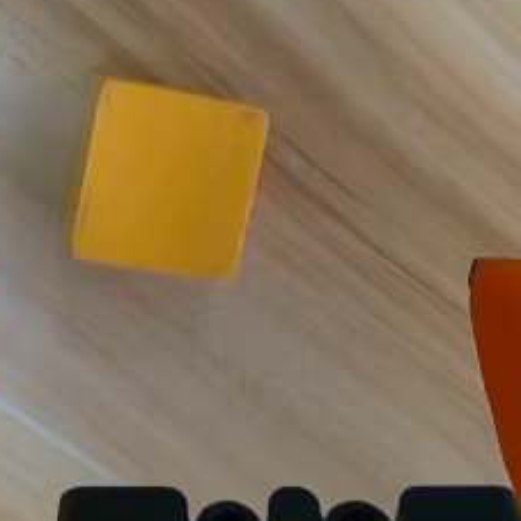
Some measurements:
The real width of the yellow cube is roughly 3.9 cm.
